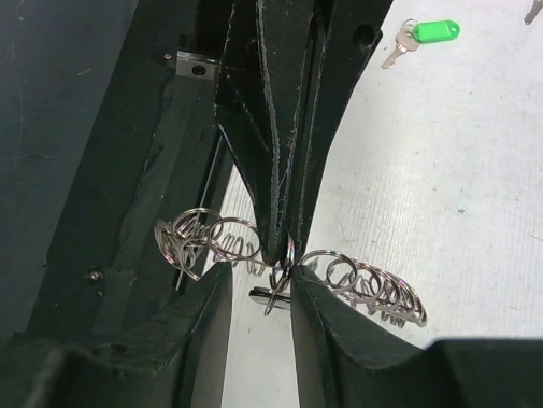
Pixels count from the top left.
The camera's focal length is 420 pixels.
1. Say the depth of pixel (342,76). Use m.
0.141 m
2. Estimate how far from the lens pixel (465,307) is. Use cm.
36.9 cm
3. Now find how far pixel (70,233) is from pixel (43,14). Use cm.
27.1 cm
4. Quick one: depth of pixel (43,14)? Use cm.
49.9 cm
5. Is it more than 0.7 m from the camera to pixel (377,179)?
no
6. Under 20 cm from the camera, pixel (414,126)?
no
